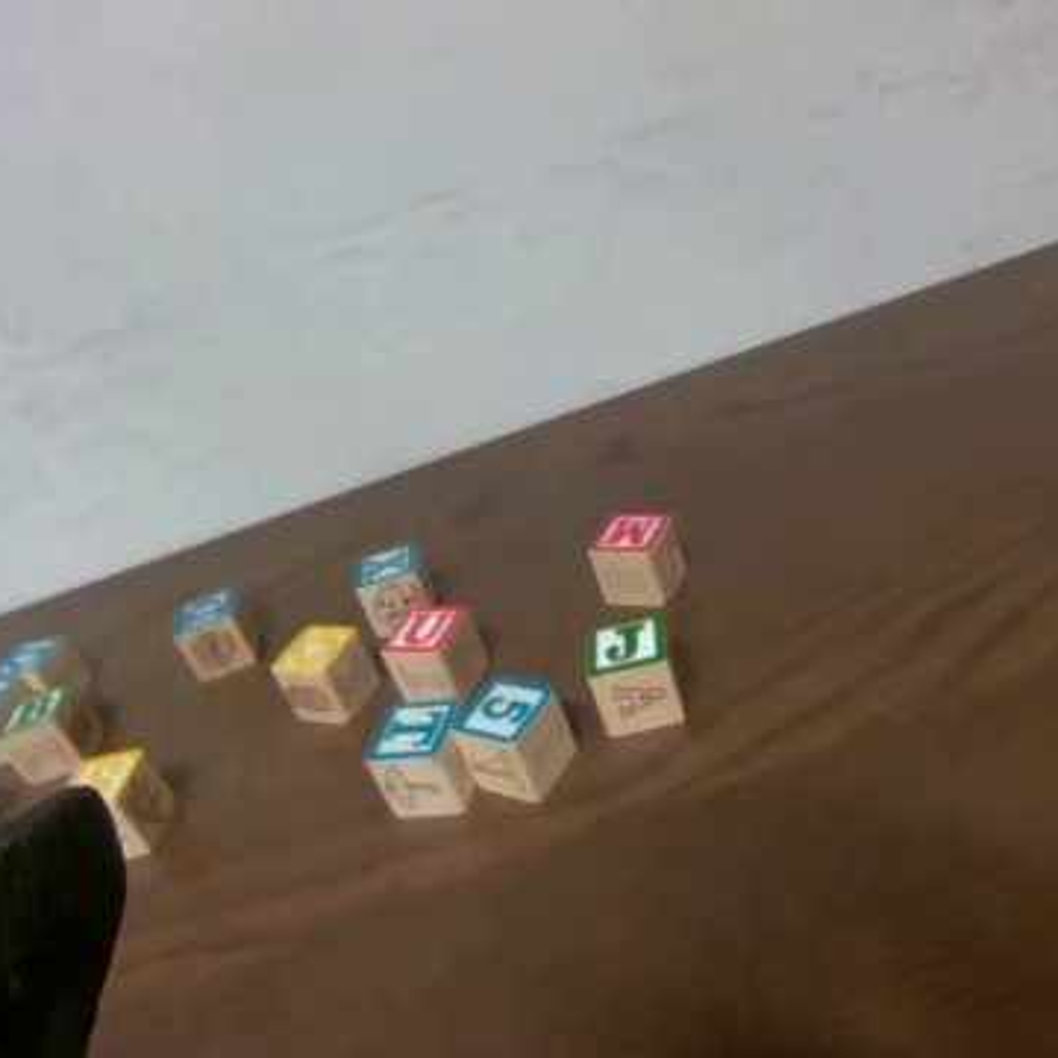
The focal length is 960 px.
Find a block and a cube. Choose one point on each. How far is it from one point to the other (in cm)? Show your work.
Block: pixel (515, 736), depth ≈ 32.8 cm
Cube: pixel (633, 671), depth ≈ 34.3 cm
Difference in the image plane ≈ 4.6 cm
Depth difference = 34.3 - 32.8 = 1.5 cm
Total distance = √(difference in the image plane² + depth difference²) = √(4.6² + 1.5²) = 4.8 cm
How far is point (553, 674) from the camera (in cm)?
40.1
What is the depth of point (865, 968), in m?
0.254
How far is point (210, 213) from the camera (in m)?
0.534
